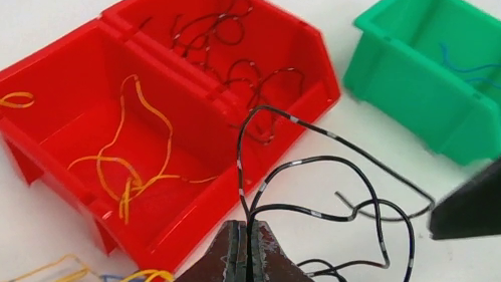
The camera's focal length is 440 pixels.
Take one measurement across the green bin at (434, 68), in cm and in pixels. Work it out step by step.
Actual span: about 13.4 cm
Edges: (411, 129), (478, 9)
Span in the image = sqrt((478 - 411)^2 + (129 - 9)^2) = 137 px
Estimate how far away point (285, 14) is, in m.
0.377
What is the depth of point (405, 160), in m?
0.410
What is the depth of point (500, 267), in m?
0.360
